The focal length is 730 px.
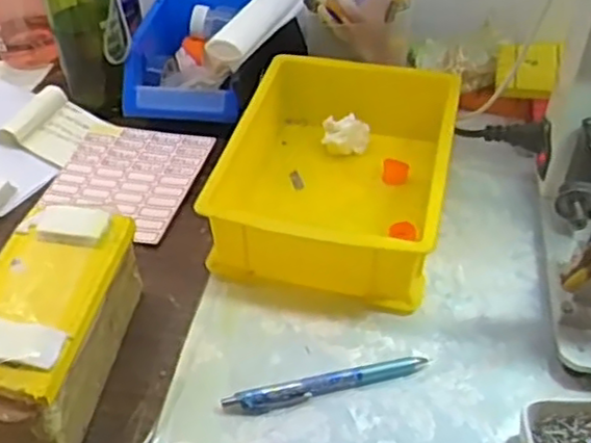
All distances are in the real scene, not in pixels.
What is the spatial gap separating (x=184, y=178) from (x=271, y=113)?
0.102 m

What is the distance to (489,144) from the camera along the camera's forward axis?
638mm

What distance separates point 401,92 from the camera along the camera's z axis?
661mm

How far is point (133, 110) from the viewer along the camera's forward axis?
71.6cm

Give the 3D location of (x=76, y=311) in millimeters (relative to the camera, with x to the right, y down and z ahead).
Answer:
(-137, 56, 446)

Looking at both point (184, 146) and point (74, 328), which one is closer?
point (74, 328)

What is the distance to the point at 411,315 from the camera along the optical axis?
545 millimetres

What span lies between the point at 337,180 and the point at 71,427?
0.322m

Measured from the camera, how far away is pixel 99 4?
69.1 centimetres

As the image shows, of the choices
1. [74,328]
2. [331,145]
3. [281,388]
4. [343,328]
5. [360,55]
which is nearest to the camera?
[74,328]

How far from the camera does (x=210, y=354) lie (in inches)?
20.67

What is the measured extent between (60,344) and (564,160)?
392 mm

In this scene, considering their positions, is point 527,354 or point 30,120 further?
point 30,120

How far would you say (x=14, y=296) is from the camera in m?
0.448

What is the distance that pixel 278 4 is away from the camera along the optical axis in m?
0.733

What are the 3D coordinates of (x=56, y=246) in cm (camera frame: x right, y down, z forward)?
(-16.2, 1.7, 48.3)

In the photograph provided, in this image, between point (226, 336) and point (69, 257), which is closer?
point (69, 257)

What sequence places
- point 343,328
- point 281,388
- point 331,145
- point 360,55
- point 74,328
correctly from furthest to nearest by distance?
point 360,55
point 331,145
point 343,328
point 281,388
point 74,328

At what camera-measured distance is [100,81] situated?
0.726m

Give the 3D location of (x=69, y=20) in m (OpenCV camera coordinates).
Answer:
(-0.221, -0.197, 0.694)

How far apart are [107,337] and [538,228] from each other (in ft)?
1.151

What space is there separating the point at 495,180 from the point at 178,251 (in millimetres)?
282
